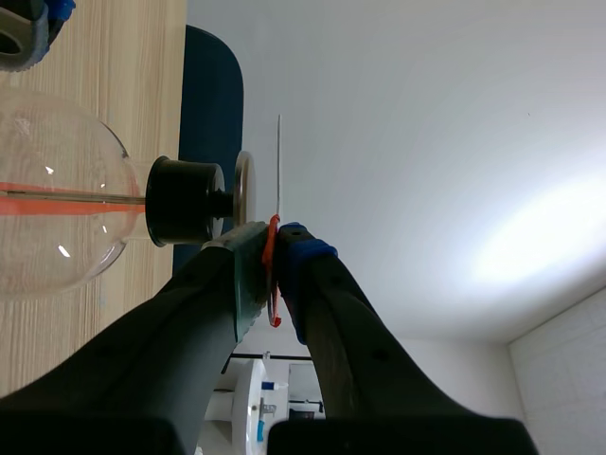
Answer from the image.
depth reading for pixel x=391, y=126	113 cm
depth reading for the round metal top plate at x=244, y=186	14 cm
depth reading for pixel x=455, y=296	197 cm
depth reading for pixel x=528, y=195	133 cm
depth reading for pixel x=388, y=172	128 cm
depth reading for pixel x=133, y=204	15 cm
